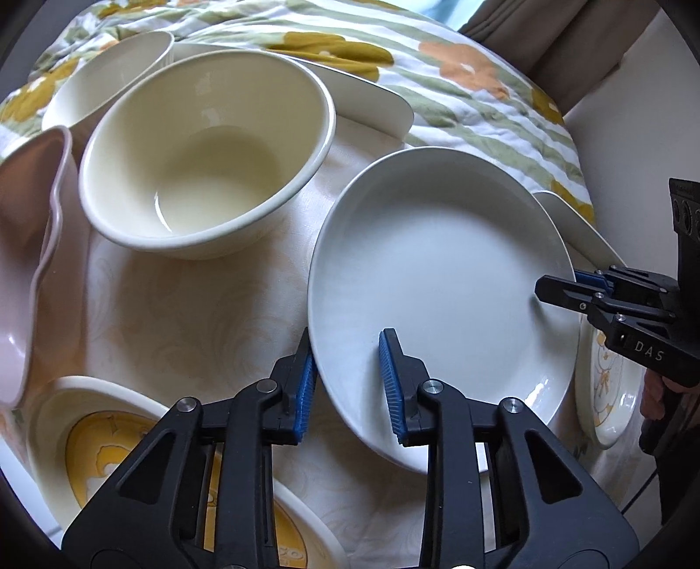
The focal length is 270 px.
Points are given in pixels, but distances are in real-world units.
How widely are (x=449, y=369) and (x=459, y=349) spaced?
0.040ft

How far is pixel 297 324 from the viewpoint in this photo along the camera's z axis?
12.6cm

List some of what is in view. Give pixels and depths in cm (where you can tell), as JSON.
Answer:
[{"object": "pink bowl", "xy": [22, 262]}, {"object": "plain white plate", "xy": [442, 284], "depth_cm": 14.0}, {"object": "small ribbed bowl", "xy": [110, 83]}, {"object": "small duck plate", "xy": [608, 394]}, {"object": "yellow duck plate", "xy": [105, 460]}, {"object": "cream bowl", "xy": [206, 149], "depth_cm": 13.0}]

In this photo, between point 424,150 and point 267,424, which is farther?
point 424,150

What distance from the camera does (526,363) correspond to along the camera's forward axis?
13.6 cm

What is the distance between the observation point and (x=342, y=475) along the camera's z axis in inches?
4.16

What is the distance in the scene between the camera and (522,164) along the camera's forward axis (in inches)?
19.14

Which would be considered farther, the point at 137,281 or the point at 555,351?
the point at 555,351

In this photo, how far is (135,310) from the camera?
107 millimetres

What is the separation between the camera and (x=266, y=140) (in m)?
0.133

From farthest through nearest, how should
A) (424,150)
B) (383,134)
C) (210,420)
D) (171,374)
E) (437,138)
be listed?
(437,138)
(383,134)
(424,150)
(171,374)
(210,420)

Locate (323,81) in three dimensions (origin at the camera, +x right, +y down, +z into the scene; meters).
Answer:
(-0.017, -0.120, 0.144)

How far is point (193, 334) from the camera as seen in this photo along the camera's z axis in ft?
0.367

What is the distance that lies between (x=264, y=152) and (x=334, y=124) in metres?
0.061

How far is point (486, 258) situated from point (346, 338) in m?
0.101

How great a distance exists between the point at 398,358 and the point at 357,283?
0.041 meters

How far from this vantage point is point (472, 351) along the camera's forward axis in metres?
0.133

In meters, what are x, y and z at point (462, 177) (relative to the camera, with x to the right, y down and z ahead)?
(0.068, -0.055, 0.148)
